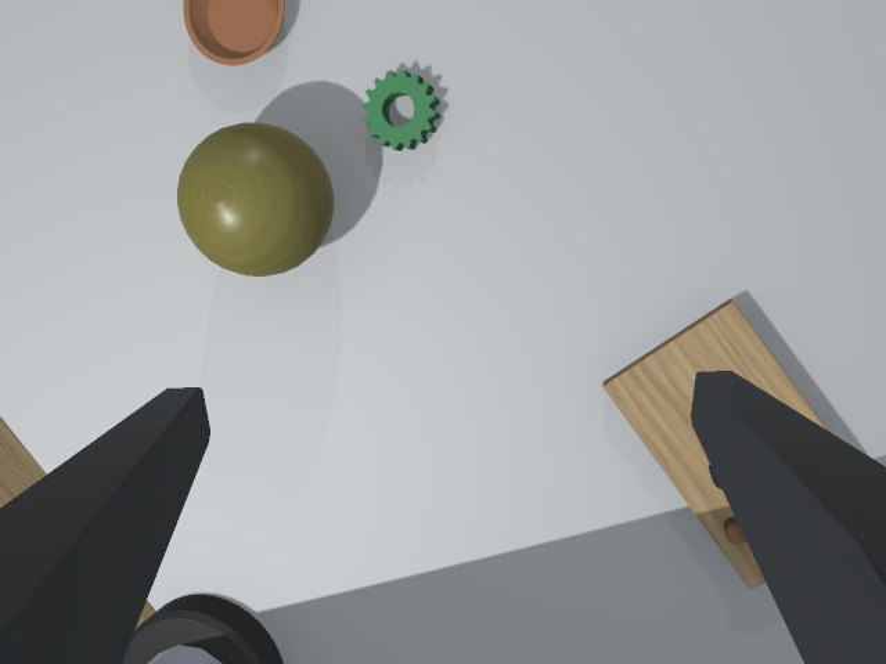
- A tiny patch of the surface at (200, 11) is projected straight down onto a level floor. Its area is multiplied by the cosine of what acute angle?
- 56°
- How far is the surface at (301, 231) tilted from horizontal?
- 66°
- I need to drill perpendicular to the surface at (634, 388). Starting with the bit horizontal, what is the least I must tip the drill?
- 90°
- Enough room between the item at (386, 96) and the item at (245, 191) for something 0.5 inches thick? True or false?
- true
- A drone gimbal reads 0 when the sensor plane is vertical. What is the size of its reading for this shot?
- 74°
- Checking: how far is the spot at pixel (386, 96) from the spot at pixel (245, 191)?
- 3.2 inches
